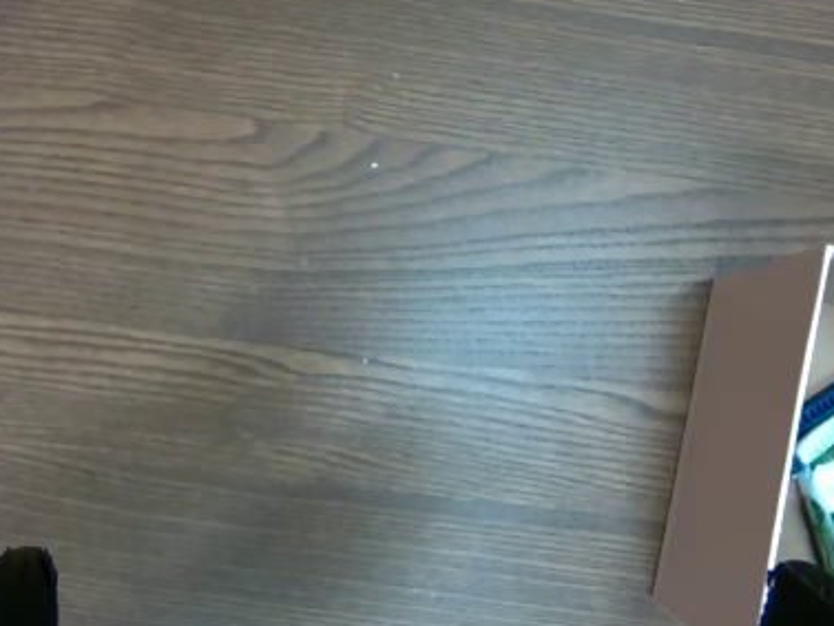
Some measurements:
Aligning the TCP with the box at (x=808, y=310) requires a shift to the right.
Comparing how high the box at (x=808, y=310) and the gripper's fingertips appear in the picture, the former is higher.
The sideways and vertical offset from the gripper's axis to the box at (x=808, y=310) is 16.9 centimeters to the right and 5.5 centimeters down.
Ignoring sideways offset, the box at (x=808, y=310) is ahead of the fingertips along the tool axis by 21.0 centimeters.
